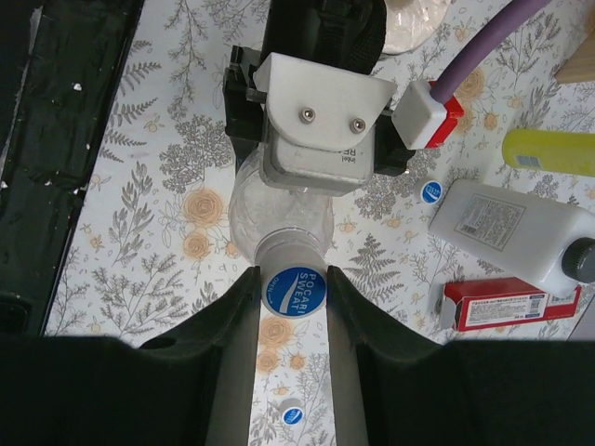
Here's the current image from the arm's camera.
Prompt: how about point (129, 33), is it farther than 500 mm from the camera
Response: No.

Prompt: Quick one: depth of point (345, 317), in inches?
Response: 3.6 in.

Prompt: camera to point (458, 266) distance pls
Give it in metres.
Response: 0.478 m.

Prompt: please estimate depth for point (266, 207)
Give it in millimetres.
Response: 171 mm.

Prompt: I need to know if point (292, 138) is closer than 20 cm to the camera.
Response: Yes.

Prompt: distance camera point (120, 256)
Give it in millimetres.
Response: 371 mm.

